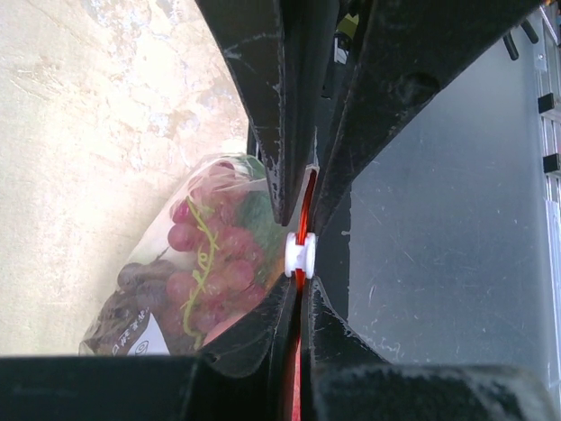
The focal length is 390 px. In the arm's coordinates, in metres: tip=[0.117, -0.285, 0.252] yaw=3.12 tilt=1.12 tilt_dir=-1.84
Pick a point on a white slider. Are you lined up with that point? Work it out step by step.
White slider: at (299, 254)
Where the gripper would land, going straight down: (231, 290)
Error right in the picture ≈ -0.008 m (measured in the arm's xy plane; from this camera angle, the point appears right of the landing spot)
Error up in the picture ≈ 0.009 m
Picture right, in the arm's axes = (cos(yaw), sin(yaw)) = (cos(3.12), sin(3.12)) = (-1.000, 0.022)
Picture up, in the arm's axes = (-sin(yaw), cos(yaw)) = (-0.022, -1.000)
Move = error right × picture right + error up × picture up = -0.008 × (-1.000, 0.022) + 0.009 × (-0.022, -1.000) = (0.008, -0.009) m
New position = tip + move = (0.117, -0.285) + (0.008, -0.009) = (0.125, -0.294) m
Distance to move = √(0.008² + (-0.009)²) = 0.012 m
Lined up (within 0.02 m)? 0.012 < 0.02, so yes
